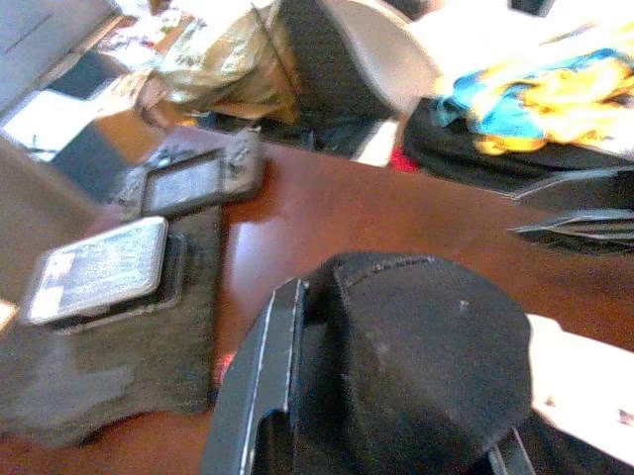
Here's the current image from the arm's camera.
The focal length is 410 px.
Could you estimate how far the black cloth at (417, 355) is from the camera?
Close to 78 millimetres.

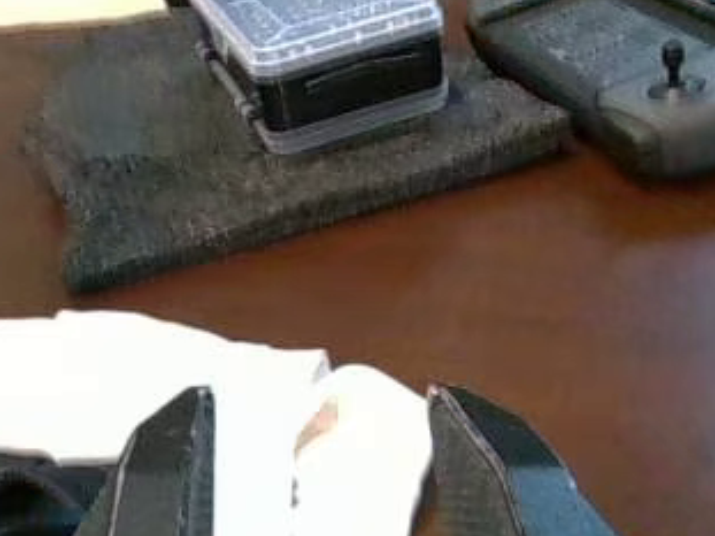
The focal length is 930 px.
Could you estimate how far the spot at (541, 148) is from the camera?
Close to 421 millimetres.

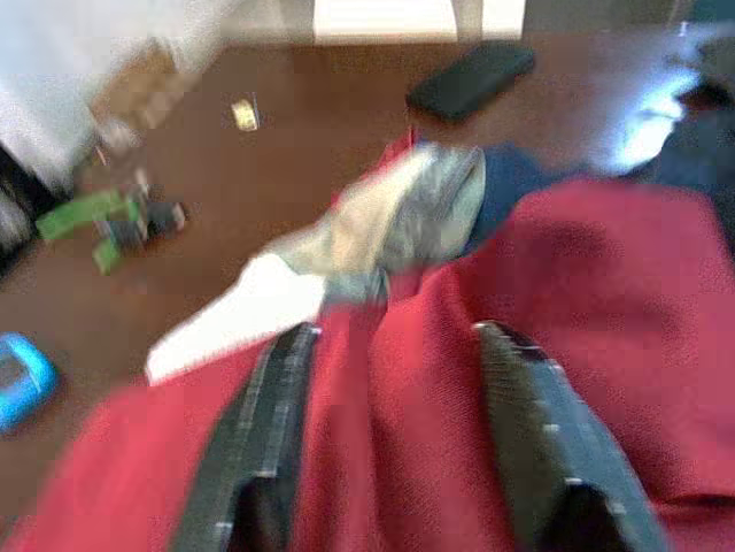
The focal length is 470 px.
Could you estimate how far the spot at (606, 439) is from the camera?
Close to 72 millimetres.

